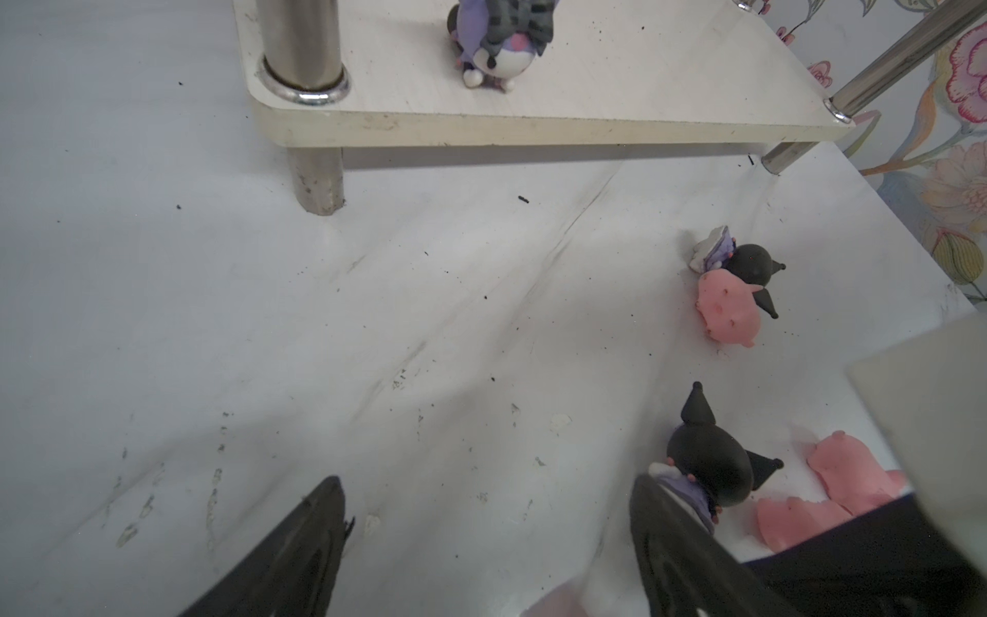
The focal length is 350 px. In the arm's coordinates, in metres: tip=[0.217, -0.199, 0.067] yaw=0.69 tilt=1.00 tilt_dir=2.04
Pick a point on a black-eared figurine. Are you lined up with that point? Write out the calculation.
Black-eared figurine: pixel (705, 464)
Going straight down, the gripper lands at: (438, 501)
Offset right in the picture ≈ 0.117 m
Offset up in the picture ≈ 0.013 m
Picture right, in the arm's axes = (cos(yaw), sin(yaw)) = (cos(0.69), sin(0.69)) = (0.771, 0.637)
Picture up, in the arm's axes = (-sin(yaw), cos(yaw)) = (-0.637, 0.771)
Move = offset right · picture right + offset up · picture up = 0.117 · (0.771, 0.637) + 0.013 · (-0.637, 0.771) = (0.082, 0.085) m
New position = tip + move = (0.217, -0.199) + (0.082, 0.085) = (0.299, -0.114) m
Length of the move = √(0.082² + 0.085²) = 0.118 m
Lined up (within 0.02 m)? 0.118 ≥ 0.02, so no
